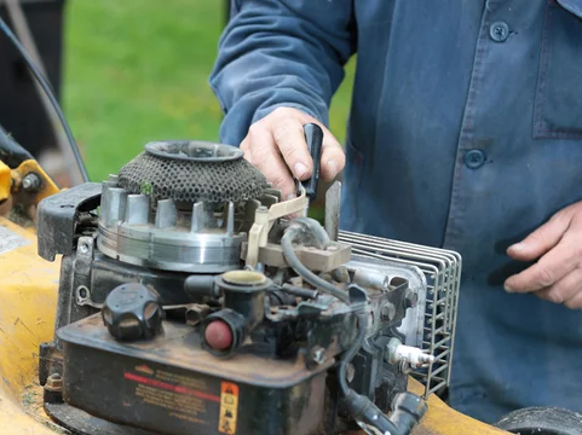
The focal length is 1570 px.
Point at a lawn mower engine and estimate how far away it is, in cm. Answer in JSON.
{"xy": [234, 312], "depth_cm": 120.3}
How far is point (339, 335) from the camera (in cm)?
122.1
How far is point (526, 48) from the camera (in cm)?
164.7
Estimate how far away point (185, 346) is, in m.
1.224
